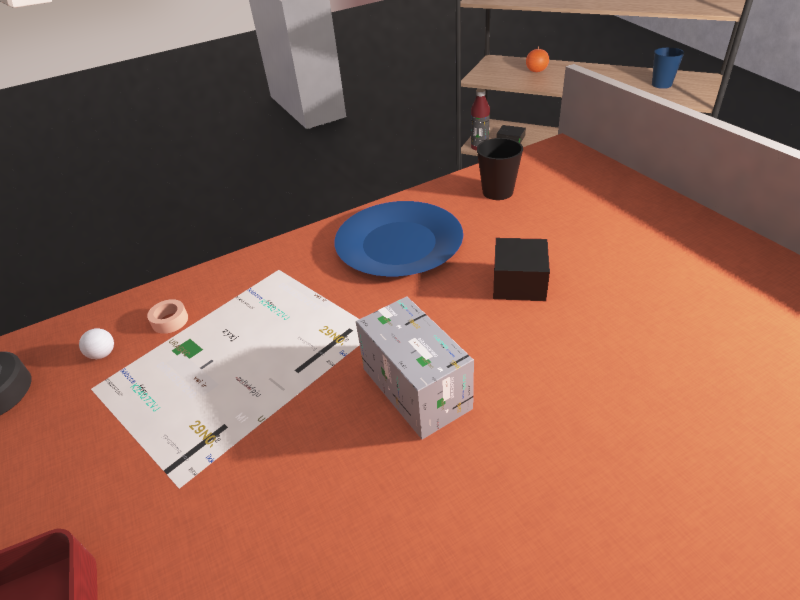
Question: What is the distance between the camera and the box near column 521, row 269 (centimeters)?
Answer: 73.4 centimeters

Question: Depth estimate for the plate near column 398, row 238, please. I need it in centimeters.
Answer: 88.9 centimeters

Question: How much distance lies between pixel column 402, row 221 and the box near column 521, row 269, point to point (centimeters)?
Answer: 25.9 centimeters

